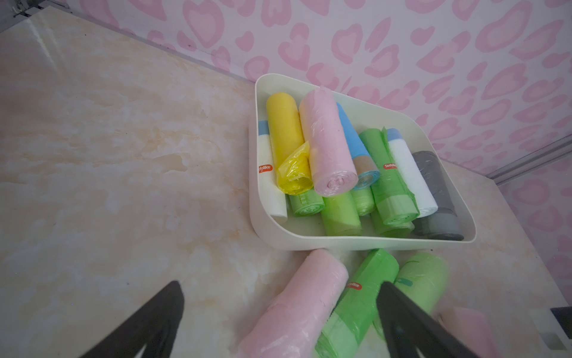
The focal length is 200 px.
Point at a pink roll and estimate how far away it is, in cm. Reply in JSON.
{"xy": [334, 175], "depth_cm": 20.9}
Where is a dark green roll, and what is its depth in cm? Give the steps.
Location: (394, 198)
Edge pixels: (367, 129), (403, 222)
Size in the image = sqrt((403 - 367)**2 + (222 - 129)**2) = 100 px
Real size ~ 14.9 cm
Distance = focal length * real size / size in the image = 200 * 14.9 / 100 = 29.8 cm
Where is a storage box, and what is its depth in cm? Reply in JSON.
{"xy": [284, 239], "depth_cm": 21.6}
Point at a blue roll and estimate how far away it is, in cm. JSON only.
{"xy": [368, 172], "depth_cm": 27.3}
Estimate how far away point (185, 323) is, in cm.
19.6
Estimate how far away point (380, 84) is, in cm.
43.8
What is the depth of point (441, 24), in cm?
34.9
